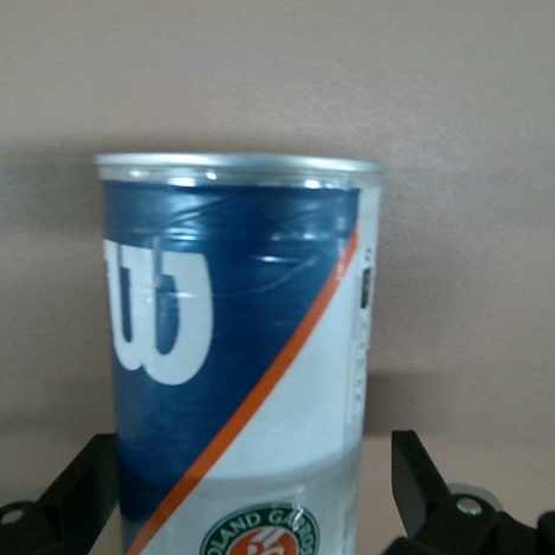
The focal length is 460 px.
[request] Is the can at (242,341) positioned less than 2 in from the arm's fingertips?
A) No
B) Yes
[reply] A
